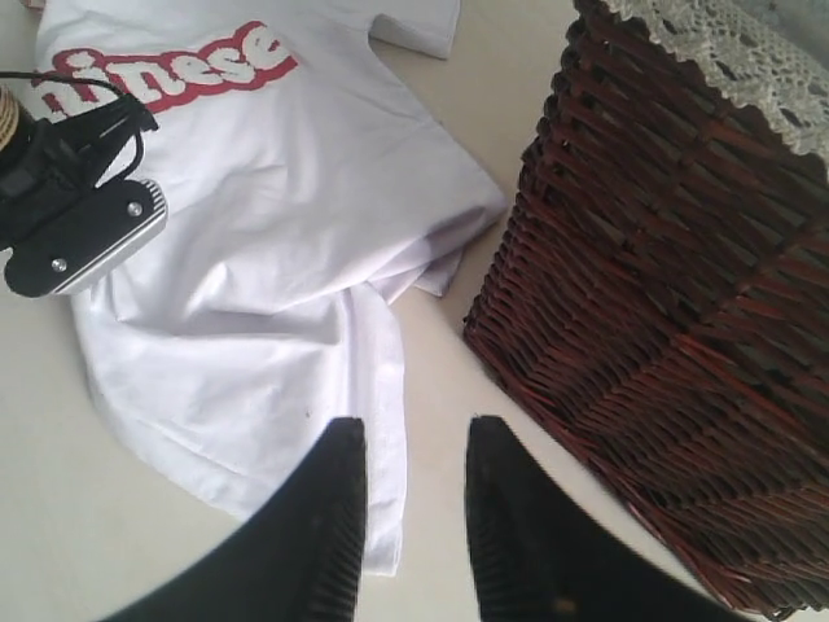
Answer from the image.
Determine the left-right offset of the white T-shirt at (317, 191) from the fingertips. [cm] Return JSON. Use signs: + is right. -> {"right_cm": -7.3}
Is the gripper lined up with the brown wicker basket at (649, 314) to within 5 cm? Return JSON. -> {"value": false}
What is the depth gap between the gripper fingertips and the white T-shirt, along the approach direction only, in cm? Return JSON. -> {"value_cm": 40.9}
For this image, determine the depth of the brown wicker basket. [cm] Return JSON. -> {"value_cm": 30.1}
